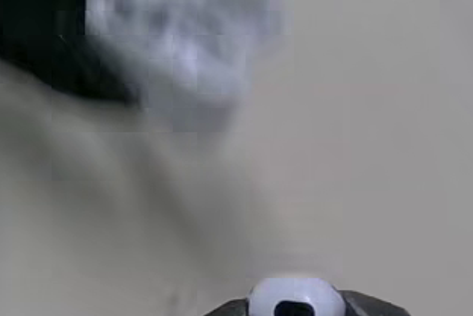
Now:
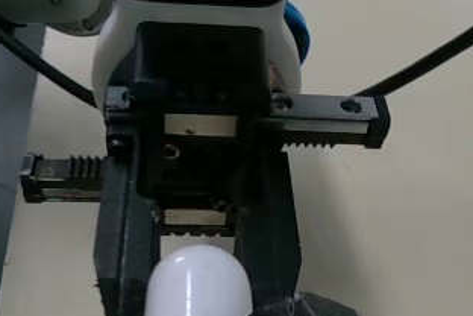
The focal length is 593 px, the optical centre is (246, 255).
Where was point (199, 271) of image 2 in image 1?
moved
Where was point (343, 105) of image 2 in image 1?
moved
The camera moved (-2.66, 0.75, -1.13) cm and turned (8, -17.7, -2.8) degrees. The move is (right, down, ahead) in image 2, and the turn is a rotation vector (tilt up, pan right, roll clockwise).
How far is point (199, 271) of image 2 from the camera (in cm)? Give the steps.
Same point in image 1: it moved, so can't triangulate
Depth by eye ≈ 10.6 cm
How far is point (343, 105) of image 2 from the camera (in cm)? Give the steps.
Same point in image 1: it moved, so can't triangulate
Depth by eye ≈ 15.8 cm
